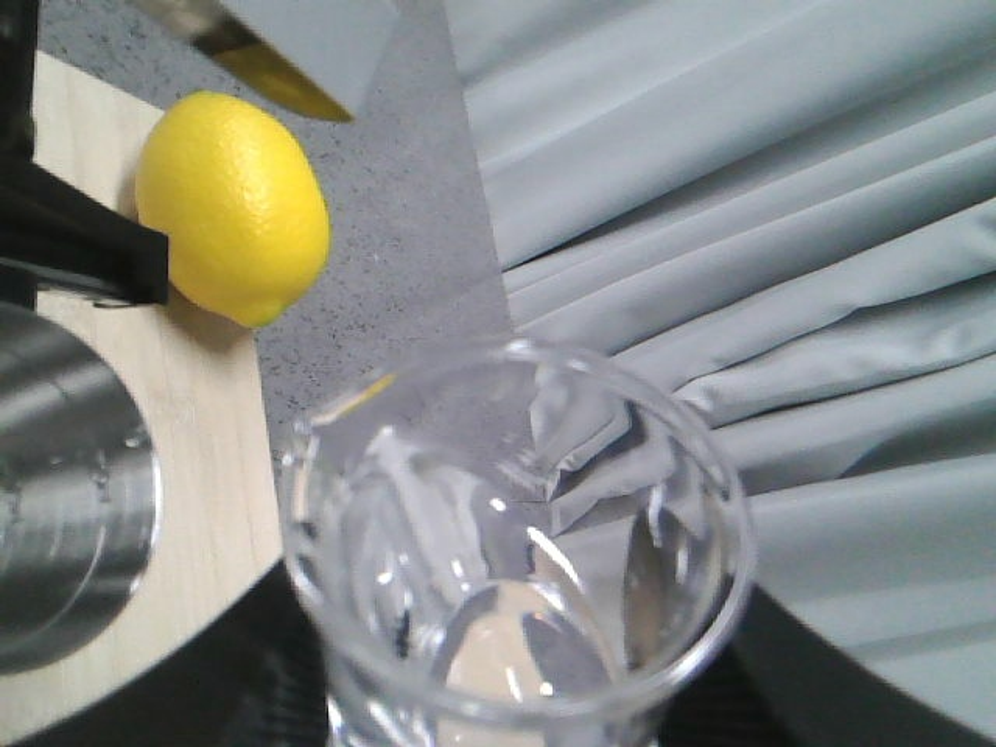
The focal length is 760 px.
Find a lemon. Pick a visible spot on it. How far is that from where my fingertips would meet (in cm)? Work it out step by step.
Where the fingertips would meet: pixel (508, 564), depth ≈ 11.7 cm
Lemon: pixel (226, 182), depth ≈ 26.2 cm
Forward = object depth - fingertip depth = 26.2 - 11.7 = 14.5 cm
Right of the fingertips ≈ -9.6 cm
Down from the fingertips ≈ -9.1 cm
Distance = sqrt(forward^2 + right^2 + down^2) = sqrt(14.5^2 + (-9.6)^2 + (-9.1)^2) = 19.6 cm
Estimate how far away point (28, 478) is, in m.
0.107
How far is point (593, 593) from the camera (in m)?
0.110
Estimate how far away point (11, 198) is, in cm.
13.8
